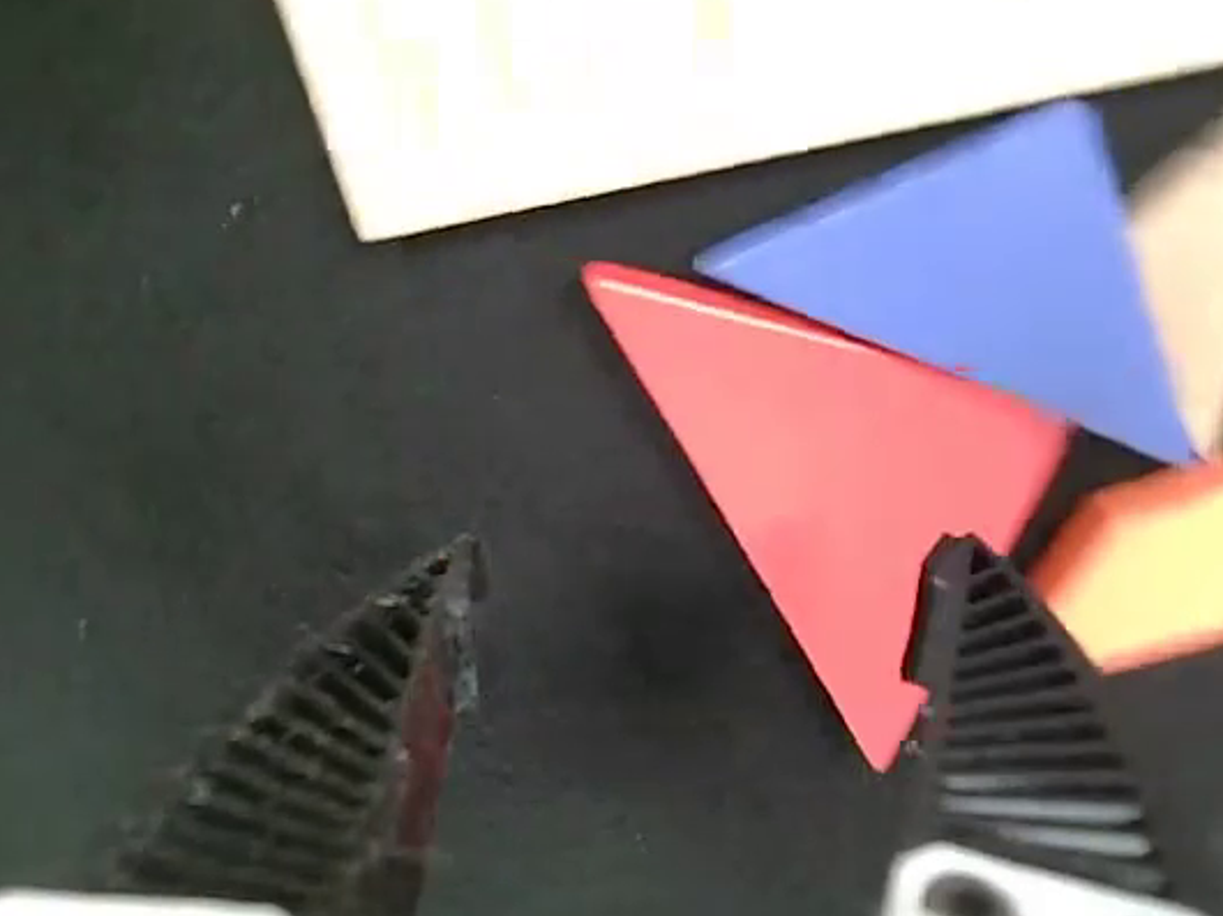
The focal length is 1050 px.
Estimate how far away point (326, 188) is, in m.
0.139
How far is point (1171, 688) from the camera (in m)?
0.178
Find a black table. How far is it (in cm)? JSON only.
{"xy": [128, 354], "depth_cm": 15.1}
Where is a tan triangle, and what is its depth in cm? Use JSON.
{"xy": [1210, 238], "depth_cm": 13.5}
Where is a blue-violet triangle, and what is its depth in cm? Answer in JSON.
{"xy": [979, 264], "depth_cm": 13.5}
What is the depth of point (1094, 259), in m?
0.134
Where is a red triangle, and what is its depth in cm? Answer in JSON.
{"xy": [864, 471], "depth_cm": 15.2}
